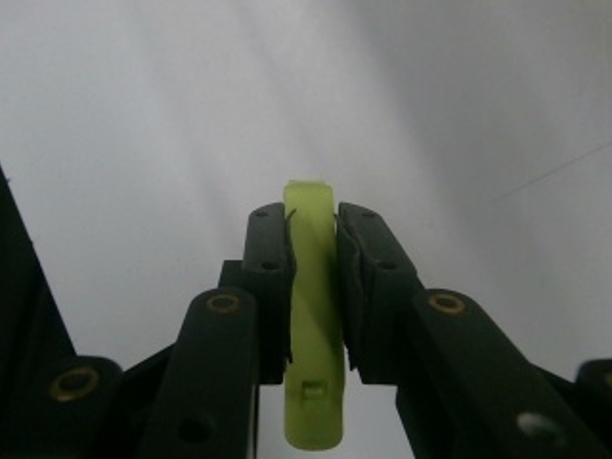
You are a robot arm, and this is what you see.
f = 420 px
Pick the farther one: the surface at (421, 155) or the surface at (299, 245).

The surface at (421, 155) lies farther out.

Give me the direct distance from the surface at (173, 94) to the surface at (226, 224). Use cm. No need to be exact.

I get 7 centimetres.

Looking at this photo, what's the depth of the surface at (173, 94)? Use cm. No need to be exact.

Maybe 21 centimetres.

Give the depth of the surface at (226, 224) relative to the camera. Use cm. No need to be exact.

Roughly 20 centimetres from the viewpoint.

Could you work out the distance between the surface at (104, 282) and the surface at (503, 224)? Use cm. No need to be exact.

I'd say 19 centimetres.

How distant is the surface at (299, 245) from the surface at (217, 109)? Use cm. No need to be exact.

It comes to 13 centimetres.

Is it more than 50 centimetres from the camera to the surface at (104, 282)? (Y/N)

N

